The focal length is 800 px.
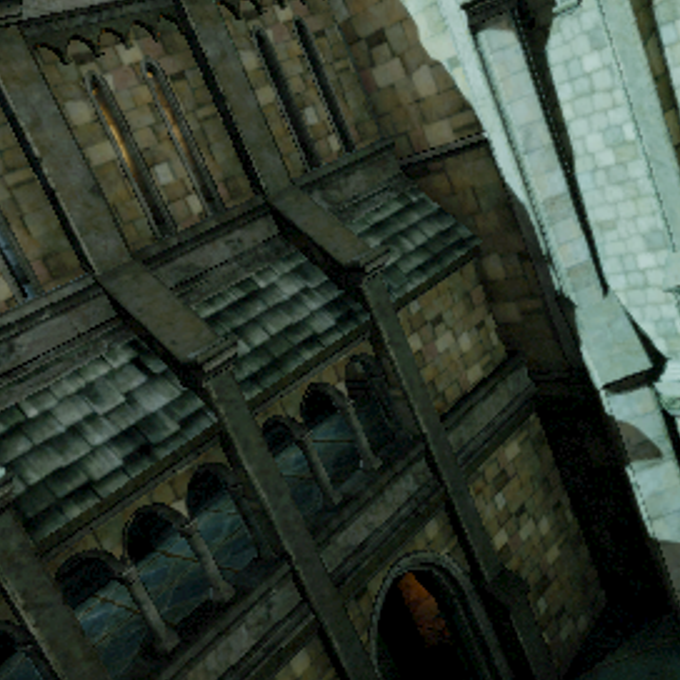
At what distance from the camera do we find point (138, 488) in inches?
404

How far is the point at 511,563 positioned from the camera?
14641mm

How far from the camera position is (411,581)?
20.4m

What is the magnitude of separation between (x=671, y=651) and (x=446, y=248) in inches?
343

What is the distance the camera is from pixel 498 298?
15.4 metres

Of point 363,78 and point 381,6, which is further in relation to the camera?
point 363,78

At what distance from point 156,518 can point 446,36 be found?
10.8m

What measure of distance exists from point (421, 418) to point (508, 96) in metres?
5.41

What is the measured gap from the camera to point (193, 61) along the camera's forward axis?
12687 mm

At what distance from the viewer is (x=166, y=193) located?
1223 cm

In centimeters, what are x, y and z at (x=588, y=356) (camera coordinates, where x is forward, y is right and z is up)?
(1312, 419, -26)

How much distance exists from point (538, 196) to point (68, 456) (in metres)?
8.14

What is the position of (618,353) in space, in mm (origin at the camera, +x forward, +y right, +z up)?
(13005, 4666, -216)

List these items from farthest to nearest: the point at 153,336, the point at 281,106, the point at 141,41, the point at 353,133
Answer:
the point at 353,133 > the point at 281,106 > the point at 141,41 > the point at 153,336

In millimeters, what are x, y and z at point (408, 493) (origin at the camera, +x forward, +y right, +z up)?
(13276, 1186, -2536)

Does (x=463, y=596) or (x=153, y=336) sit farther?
(x=463, y=596)

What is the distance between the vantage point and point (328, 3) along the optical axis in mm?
14909

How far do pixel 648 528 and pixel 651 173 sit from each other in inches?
248

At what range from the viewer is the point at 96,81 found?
38.3ft

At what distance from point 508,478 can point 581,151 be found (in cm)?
605

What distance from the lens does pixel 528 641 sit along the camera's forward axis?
14.2m

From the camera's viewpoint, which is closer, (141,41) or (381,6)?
(141,41)

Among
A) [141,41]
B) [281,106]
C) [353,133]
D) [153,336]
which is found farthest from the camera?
[353,133]
